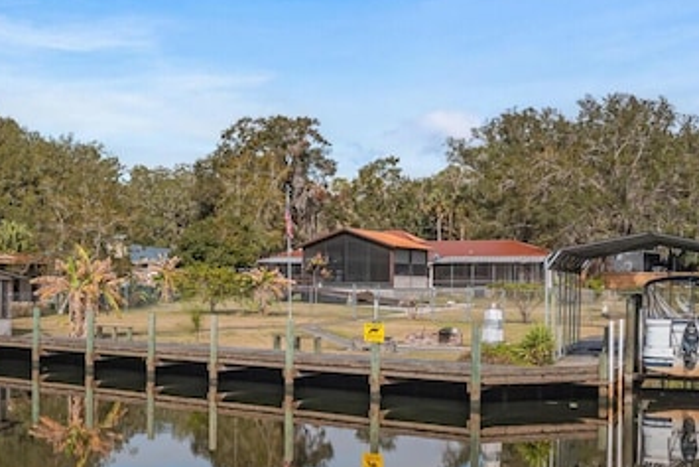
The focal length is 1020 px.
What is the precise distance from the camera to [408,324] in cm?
4271

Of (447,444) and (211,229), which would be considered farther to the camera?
(211,229)

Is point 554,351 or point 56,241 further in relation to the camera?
point 56,241

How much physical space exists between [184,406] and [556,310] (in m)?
10.8

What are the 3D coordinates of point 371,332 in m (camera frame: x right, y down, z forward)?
(0.54, 2.52, 26.14)

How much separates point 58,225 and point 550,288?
4313cm

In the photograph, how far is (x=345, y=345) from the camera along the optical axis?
109 ft

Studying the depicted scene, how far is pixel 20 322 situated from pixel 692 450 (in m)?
33.4

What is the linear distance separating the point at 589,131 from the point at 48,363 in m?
55.9

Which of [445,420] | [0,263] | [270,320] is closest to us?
[445,420]

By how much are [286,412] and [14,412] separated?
721 centimetres

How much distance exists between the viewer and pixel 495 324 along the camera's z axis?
96.3 feet

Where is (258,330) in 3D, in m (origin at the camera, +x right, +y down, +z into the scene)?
(-3.64, 3.88, 40.77)

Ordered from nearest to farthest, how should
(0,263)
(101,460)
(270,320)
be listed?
(101,460), (270,320), (0,263)

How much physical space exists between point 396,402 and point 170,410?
6.17m

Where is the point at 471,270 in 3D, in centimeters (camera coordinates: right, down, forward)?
(802, 252, 6854)

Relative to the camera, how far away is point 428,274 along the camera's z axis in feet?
227

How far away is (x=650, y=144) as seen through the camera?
7700cm

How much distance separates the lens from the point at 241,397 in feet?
95.7

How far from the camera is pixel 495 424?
24452mm

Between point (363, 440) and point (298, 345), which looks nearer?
point (363, 440)

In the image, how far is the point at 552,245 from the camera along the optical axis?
7596 centimetres

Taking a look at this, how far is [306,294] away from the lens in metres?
62.2
